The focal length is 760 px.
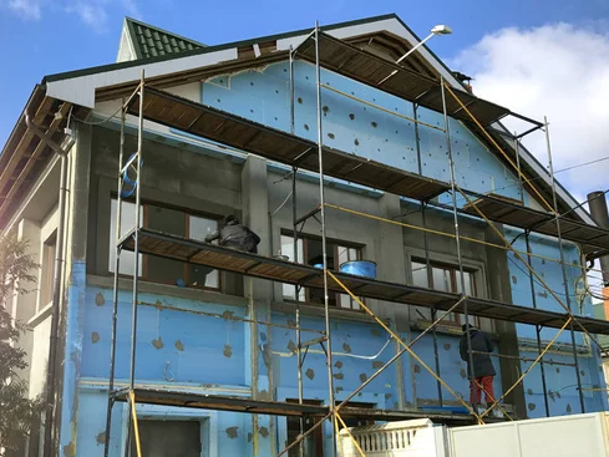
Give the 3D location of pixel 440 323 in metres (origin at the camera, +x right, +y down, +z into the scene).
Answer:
(2.79, 1.95, 15.76)

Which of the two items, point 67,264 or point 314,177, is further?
point 314,177

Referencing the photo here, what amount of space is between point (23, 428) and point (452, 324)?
888 centimetres

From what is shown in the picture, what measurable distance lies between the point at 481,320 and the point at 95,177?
905 centimetres

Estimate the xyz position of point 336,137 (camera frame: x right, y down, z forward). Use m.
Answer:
(0.65, -1.84, 15.41)

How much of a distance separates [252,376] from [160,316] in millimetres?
1820

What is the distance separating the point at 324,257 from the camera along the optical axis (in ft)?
39.8

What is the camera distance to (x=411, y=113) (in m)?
17.1

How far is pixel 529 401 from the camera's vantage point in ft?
54.0

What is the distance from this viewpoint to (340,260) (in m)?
15.0

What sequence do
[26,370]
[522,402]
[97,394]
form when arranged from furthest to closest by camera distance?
[522,402], [26,370], [97,394]

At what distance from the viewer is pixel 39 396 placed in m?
11.6

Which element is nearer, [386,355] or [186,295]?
[186,295]

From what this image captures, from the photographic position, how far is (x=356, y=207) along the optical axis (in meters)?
15.3

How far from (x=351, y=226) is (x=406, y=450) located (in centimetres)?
502

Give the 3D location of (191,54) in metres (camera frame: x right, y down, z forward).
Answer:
(-1.96, -3.02, 13.15)

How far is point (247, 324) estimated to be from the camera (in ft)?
41.8

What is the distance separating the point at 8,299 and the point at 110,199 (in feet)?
16.1

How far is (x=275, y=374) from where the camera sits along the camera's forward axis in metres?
12.8

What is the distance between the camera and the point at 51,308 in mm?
12008

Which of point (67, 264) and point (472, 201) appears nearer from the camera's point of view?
point (67, 264)

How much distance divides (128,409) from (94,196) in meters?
3.49

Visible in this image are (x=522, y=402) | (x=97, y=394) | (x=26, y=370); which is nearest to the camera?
(x=97, y=394)
